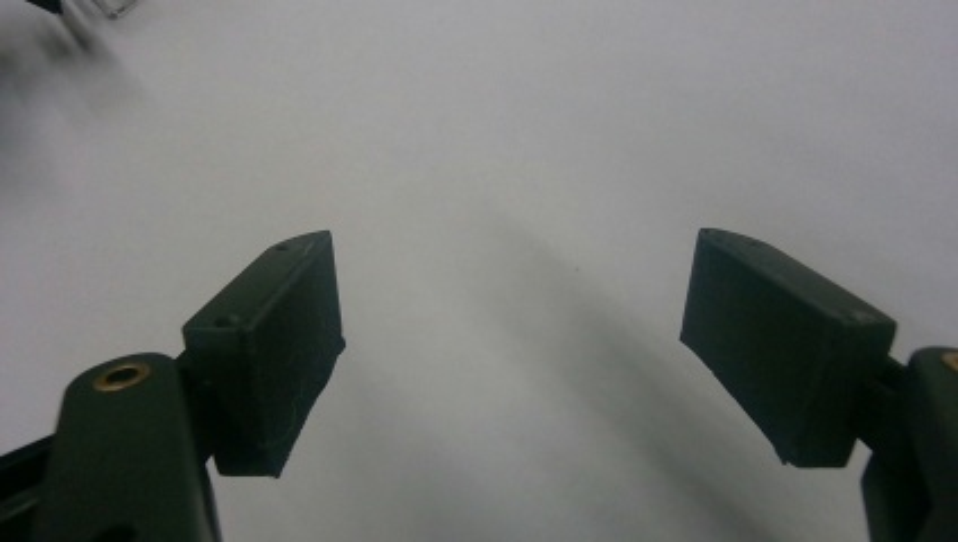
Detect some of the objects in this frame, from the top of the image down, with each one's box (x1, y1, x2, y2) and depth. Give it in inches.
- black metal object: [680, 230, 958, 542]; 3.3 in
- black metal object: [0, 233, 346, 542]; 2.6 in

